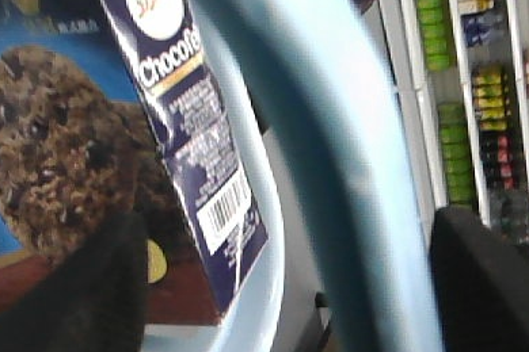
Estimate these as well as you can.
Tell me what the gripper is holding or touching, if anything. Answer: Nothing that can be clearly seen.
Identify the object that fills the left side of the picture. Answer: It is a snack box with a picture of a brown, chunky treat on its front and a barcode on its side.
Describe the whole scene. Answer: A boxed snack with a picture of a brown, chunky treat on its front sits inside a light blue plastic container, whose rim curves across the middle of the view. In the background, shelves hold rows of colorful packaged goods, as in a shop. Dark, blurry gripper fingers show at the lower left and right edges.
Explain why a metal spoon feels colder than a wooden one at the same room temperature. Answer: Metal conducts heat away from your hand faster than wood does, so it feels colder.
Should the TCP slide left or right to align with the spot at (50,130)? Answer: left
